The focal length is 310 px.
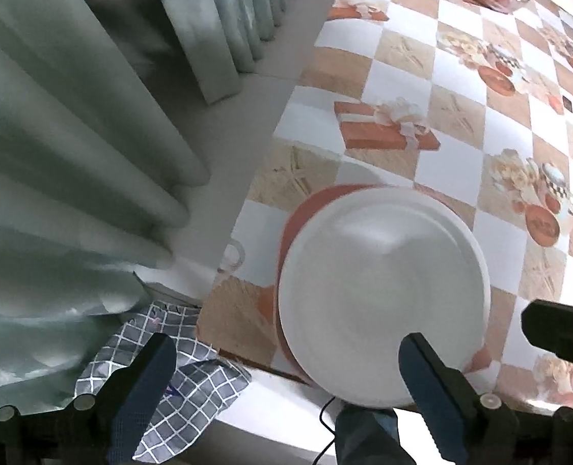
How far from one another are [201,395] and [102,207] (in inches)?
18.78

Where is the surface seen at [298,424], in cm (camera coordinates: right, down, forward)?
(3.0, 49.4, 70.1)

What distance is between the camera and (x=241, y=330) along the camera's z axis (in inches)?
9.10

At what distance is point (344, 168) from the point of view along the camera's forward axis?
255 millimetres

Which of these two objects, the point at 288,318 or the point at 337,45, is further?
the point at 337,45

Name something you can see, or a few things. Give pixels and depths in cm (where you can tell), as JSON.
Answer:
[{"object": "checked cloth", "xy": [172, 394]}, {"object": "red plate", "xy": [302, 221]}, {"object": "white bowl", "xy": [383, 292], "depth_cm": 21.4}]

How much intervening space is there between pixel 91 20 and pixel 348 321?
44.4cm

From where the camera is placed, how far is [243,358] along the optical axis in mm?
227

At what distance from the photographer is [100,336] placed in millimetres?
594

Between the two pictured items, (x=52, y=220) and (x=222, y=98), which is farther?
(x=222, y=98)

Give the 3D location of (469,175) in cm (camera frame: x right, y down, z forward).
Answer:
(16.7, -5.5, 24.8)

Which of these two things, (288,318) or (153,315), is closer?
(288,318)

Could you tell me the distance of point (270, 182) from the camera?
255mm

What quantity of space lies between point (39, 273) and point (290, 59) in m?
0.938

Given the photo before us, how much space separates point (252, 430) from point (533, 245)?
770 millimetres

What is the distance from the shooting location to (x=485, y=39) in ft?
0.937

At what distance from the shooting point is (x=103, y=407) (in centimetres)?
6.5

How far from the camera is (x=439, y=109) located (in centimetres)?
26.4
